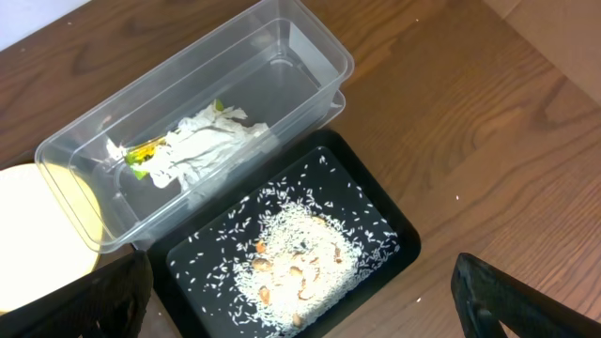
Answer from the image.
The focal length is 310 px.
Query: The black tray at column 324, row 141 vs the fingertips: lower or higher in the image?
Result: higher
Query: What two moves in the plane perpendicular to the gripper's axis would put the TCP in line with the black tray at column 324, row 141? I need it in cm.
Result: 3.3 centimeters to the right / 6.5 centimeters down
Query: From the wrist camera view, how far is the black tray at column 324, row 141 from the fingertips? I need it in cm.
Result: 32.1 centimeters
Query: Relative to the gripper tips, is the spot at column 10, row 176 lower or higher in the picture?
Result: higher
